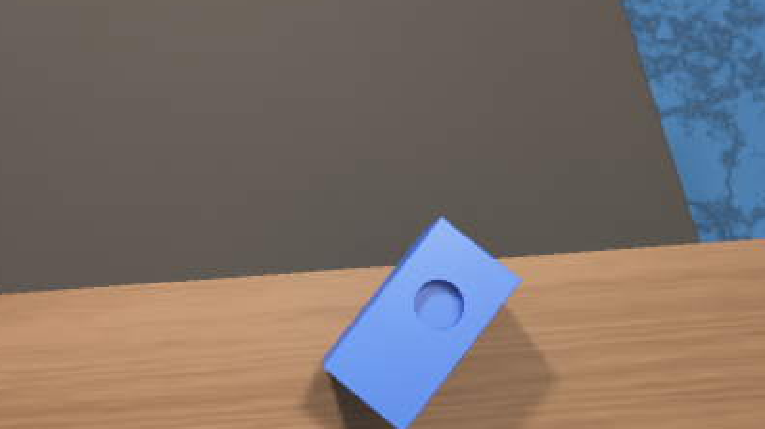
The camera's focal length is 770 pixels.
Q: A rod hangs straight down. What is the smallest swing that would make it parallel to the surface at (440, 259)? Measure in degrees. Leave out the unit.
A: 90
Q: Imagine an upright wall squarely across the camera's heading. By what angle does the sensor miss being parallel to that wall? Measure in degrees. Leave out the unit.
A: 82
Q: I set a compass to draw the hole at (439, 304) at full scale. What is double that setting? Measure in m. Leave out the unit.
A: 0.026
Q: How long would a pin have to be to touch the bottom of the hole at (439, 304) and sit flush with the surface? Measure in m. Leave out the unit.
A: 0.009
